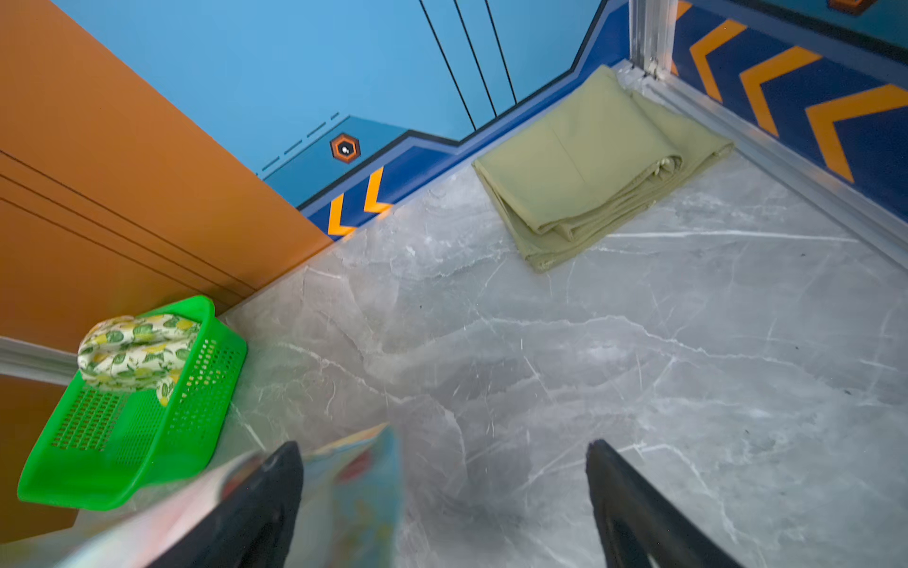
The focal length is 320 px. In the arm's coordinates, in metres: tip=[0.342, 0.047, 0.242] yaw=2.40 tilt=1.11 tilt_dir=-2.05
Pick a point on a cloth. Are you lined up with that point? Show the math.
Cloth: at (610, 152)
Going straight down, the gripper lands at: (565, 480)
Error right in the image ≈ 0.116 m
Error up in the image ≈ 0.298 m
Image right, in the arm's axes = (cos(yaw), sin(yaw)) = (cos(2.40), sin(2.40)) = (-0.737, 0.675)
Image up, in the arm's axes = (-sin(yaw), cos(yaw)) = (-0.675, -0.737)
Move = error right · image right + error up · image up = 0.116 · (-0.737, 0.675) + 0.298 · (-0.675, -0.737) = (-0.287, -0.141) m
Target = tip + move = (0.342, 0.047) + (-0.287, -0.141) = (0.055, -0.094) m
Length of the move = √((-0.287)² + (-0.141)²) = 0.320 m
Lined up (within 0.02 m)? 0.320 ≥ 0.02, so no
